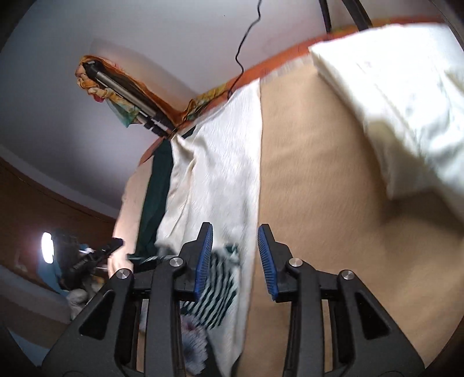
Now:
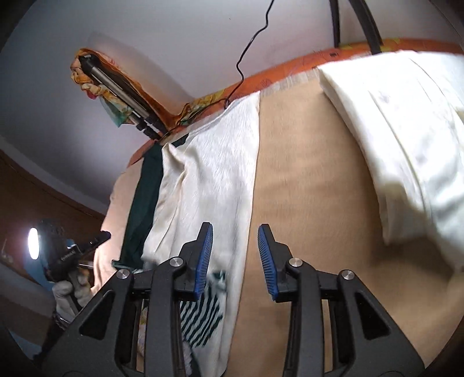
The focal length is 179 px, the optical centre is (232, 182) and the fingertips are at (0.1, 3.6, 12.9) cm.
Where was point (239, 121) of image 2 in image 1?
[242, 107]
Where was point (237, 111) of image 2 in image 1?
[240, 99]
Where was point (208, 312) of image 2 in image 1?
[222, 290]
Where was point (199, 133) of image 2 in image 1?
[206, 123]
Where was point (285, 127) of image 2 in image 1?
[285, 107]
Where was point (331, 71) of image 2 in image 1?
[320, 50]
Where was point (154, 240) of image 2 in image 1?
[167, 225]
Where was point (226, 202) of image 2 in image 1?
[235, 180]
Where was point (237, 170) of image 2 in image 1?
[244, 151]
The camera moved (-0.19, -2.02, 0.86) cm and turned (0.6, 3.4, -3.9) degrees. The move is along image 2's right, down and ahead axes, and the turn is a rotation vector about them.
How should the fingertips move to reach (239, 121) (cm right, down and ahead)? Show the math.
Match in image 1: (242, 107)
Lens distortion: too large to triangulate
Depth ≈ 22.7 cm
Right of the camera ≈ 0.9 cm
Down from the camera ≈ -8.2 cm
From the fingertips = (right, down, depth) - fingertips = (0.9, -8.2, 22.7) - (0.1, 3.6, 12.9) = (0.8, -11.8, 9.8) cm
Between the fingers? no
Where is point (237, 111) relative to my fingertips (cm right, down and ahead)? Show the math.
Match in image 1: (240, 99)
Lens distortion: small
Corrected for the turn = (240, 99) rotated by (-0.6, -3.4, 3.9) degrees = (235, 102)
Disparity in y = 102 - 111 = -9 px, too small to triangulate
Depth ≈ 23.9 cm
Right of the camera ≈ 0.8 cm
Down from the camera ≈ -10.1 cm
From the fingertips = (right, down, depth) - fingertips = (0.8, -10.1, 23.9) - (0.1, 3.6, 12.9) = (0.7, -13.7, 11.0) cm
Between the fingers? no
